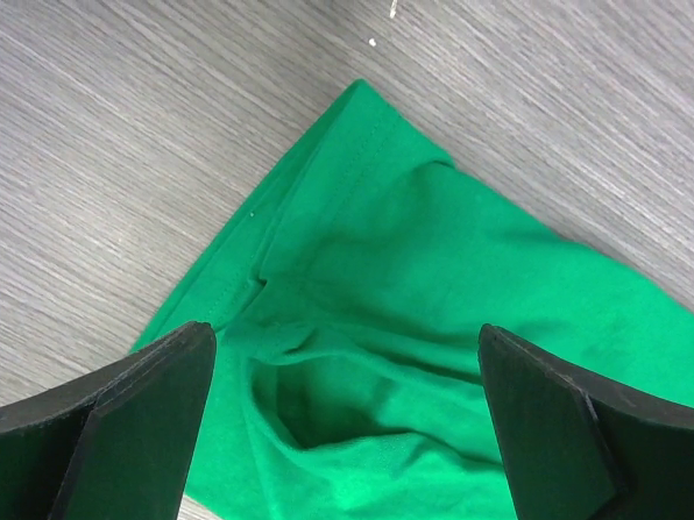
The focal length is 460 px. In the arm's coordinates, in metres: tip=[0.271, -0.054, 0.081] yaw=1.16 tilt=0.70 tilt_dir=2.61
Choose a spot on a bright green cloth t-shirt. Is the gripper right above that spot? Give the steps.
Bright green cloth t-shirt: pixel (353, 279)
Going straight down, the gripper lands at: (334, 296)
Gap right in the picture ≈ 0.008 m
Gap up in the picture ≈ 0.008 m
Picture right, in the arm's axes = (cos(yaw), sin(yaw)) = (cos(1.16), sin(1.16)) = (0.399, 0.917)
Picture up, in the arm's axes = (-sin(yaw), cos(yaw)) = (-0.917, 0.399)
Move = gap right × picture right + gap up × picture up = 0.008 × (0.399, 0.917) + 0.008 × (-0.917, 0.399) = (-0.004, 0.011) m
Goal = tip + move = (0.271, -0.054) + (-0.004, 0.011) = (0.267, -0.043) m
Length of the move = √((-0.004)² + 0.011²) = 0.012 m
Lined up (within 0.02 m)? 0.012 < 0.02, so yes
